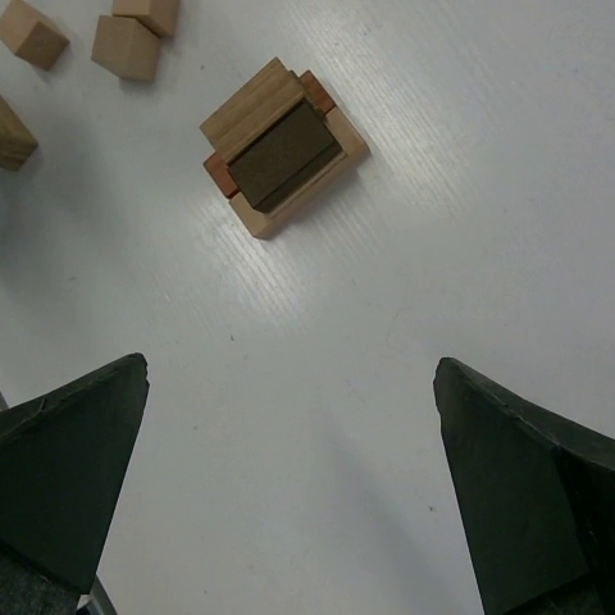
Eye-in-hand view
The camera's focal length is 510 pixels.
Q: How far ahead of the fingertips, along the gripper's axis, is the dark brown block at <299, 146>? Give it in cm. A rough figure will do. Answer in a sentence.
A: The forward distance from the fingertips along the gripper's axis to the dark brown block at <299, 146> is 16 centimeters.
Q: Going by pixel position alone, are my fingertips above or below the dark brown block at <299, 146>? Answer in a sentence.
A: In the frame, the fingertips are below the dark brown block at <299, 146>.
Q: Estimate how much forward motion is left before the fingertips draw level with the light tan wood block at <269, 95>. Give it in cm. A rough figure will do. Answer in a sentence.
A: The remaining forward travel before the fingers are even with the light tan wood block at <269, 95> is 19 centimeters.
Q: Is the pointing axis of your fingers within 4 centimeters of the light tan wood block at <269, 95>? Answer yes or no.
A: Yes.
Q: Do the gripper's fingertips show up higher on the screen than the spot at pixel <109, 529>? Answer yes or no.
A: Yes.
